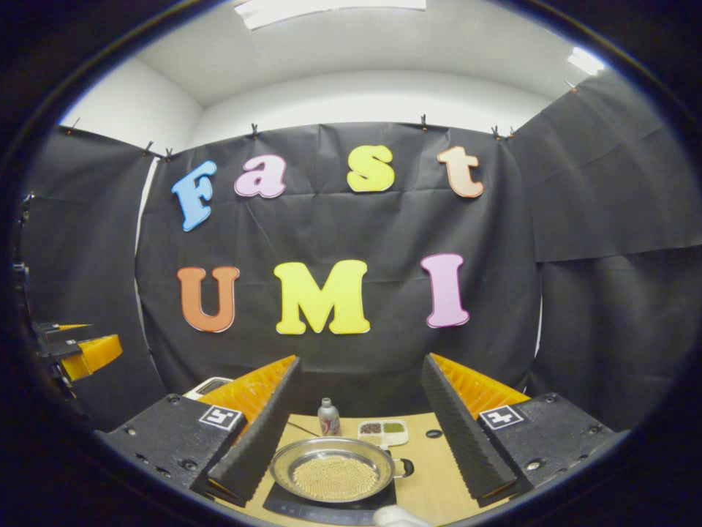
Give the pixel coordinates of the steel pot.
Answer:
(332, 471)

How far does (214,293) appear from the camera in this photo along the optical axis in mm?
844

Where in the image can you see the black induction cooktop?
(300,506)

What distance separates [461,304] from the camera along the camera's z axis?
789 millimetres

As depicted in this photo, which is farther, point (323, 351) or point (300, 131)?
point (300, 131)

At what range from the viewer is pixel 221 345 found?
0.820 meters

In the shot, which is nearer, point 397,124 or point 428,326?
point 428,326

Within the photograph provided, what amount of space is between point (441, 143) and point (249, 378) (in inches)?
45.01

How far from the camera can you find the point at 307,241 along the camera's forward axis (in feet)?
2.836

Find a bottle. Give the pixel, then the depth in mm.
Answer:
[328, 417], 561 mm

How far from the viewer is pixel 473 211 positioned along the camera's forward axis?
822mm

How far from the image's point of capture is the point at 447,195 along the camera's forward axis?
2.745 ft

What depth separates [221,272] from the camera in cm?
85.3

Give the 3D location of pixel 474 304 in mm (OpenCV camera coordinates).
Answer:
(464, 175, 790)

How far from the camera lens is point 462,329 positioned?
0.785 metres

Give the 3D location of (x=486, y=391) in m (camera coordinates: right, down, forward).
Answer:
(0.064, 0.069, 0.082)

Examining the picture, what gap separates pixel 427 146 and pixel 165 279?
1378 millimetres

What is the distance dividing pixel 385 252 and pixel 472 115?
3.375ft

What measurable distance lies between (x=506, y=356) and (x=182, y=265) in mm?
1463
